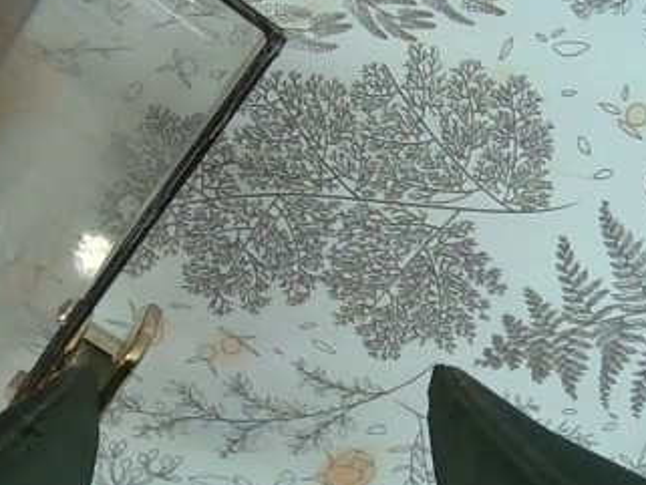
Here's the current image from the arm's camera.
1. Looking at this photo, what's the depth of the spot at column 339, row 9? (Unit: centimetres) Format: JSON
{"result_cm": 25}
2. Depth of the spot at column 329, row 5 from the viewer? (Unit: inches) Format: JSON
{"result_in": 10}
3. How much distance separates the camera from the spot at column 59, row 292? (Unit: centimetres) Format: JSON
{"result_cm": 27}
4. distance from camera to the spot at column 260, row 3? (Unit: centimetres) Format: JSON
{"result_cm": 25}
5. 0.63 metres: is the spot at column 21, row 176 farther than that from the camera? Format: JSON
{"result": false}
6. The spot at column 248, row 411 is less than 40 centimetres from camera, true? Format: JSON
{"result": true}
